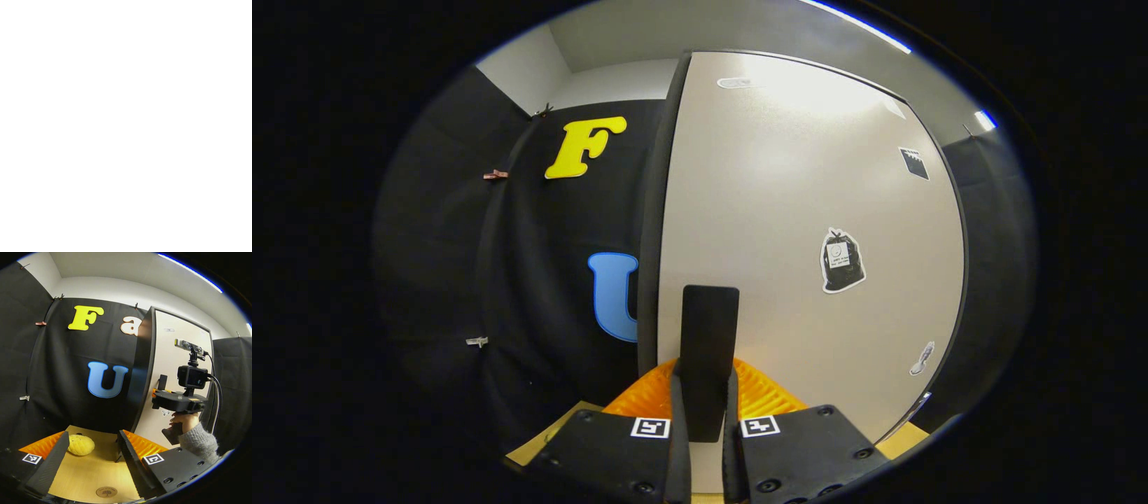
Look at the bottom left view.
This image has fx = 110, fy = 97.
What's the distance to the handle at [163, 381] from the camera position, in cm? Answer: 42.3 centimetres.
Please compute the straight-line distance between point [169, 360] and the handle at [163, 381]. (Unit: cm) Answer: 10.2 centimetres.
What's the additional depth of point [91, 374] compared with point [175, 389], in cm? Answer: 39.5 centimetres.
Work out how far point [73, 364] is from the camera's viewpoint. (Unit: cm) Answer: 80.5 centimetres.
